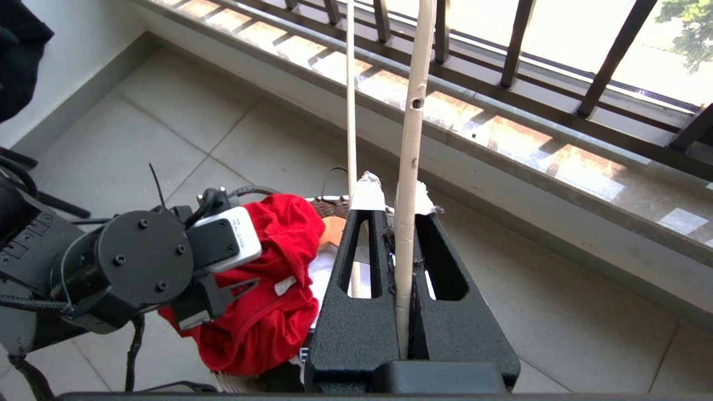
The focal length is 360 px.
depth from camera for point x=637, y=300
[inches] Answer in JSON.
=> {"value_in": 27.4}
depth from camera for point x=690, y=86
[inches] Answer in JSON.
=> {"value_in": 19.4}
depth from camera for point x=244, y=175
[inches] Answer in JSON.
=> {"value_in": 41.0}
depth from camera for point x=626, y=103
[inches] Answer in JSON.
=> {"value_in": 20.9}
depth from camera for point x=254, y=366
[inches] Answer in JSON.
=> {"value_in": 17.1}
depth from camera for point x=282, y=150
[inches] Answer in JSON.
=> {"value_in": 41.2}
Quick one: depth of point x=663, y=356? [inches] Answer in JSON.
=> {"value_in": 25.7}
